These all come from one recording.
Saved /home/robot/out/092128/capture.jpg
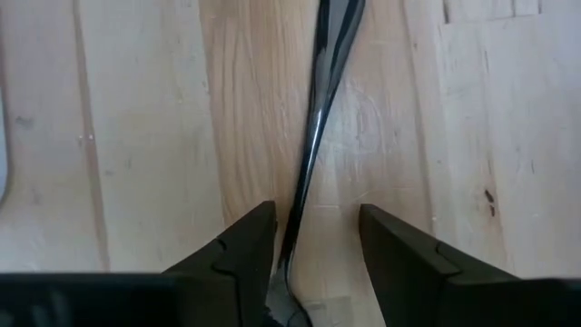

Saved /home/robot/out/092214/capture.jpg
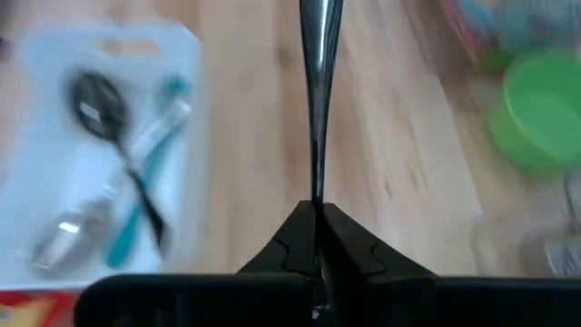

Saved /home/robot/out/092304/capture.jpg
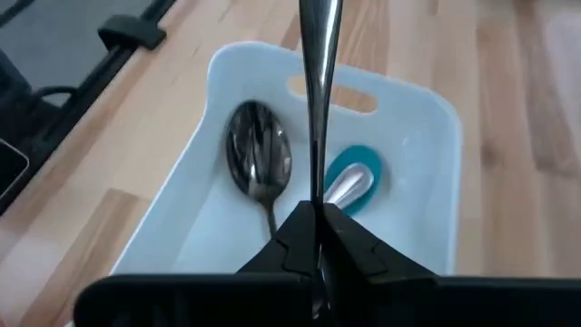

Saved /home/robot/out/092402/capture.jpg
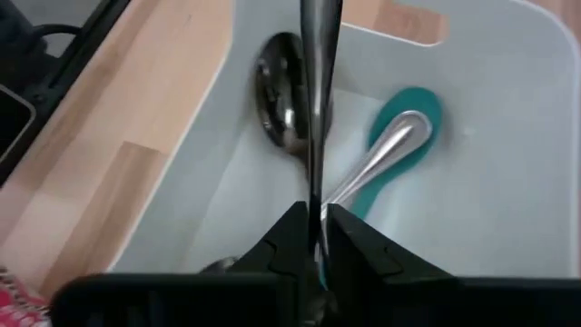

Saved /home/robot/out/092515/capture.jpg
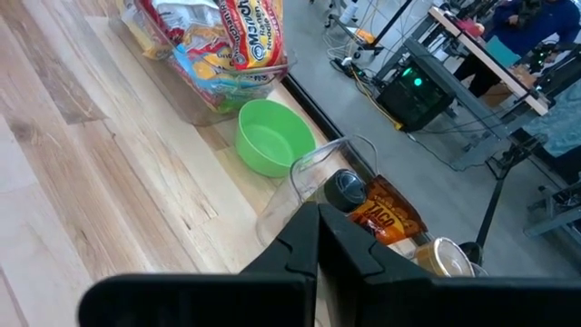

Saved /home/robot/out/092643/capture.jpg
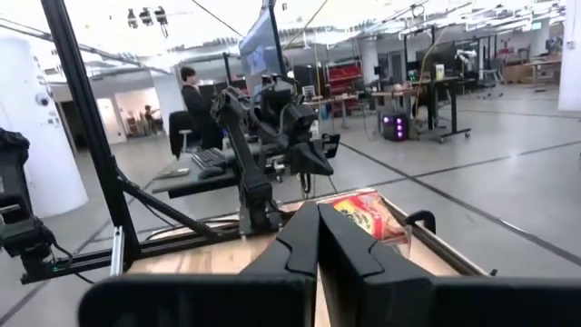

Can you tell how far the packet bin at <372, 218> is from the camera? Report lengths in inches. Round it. 22 inches
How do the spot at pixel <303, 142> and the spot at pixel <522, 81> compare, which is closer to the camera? The spot at pixel <303, 142>
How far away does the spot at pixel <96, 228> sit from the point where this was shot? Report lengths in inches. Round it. 124 inches
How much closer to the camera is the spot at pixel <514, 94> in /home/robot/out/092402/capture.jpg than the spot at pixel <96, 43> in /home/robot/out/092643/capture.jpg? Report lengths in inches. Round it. 171 inches
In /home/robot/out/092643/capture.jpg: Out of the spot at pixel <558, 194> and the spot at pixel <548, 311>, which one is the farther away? The spot at pixel <558, 194>
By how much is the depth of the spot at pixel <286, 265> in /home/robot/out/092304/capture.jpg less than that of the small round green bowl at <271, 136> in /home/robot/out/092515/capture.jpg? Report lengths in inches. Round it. 16 inches
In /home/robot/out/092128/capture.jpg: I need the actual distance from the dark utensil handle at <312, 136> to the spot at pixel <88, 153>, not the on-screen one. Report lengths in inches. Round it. 3 inches
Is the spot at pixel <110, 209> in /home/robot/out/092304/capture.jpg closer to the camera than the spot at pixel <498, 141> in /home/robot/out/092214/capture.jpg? Yes
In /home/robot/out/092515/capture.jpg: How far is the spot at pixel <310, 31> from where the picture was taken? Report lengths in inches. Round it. 125 inches
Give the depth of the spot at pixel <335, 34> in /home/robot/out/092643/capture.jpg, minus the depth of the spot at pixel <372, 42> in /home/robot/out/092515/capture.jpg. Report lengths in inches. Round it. 74 inches
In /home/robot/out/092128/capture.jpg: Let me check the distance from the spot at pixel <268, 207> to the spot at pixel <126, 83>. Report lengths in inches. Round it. 3 inches
